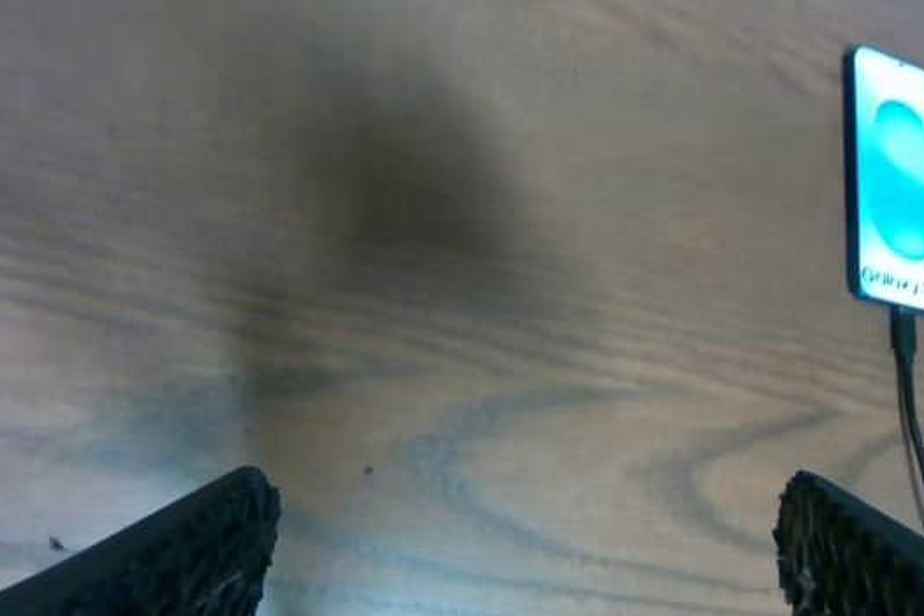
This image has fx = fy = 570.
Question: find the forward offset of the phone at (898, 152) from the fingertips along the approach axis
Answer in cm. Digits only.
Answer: 26.6

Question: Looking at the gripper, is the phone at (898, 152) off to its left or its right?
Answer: right

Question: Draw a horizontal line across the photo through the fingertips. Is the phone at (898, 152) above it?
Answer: yes

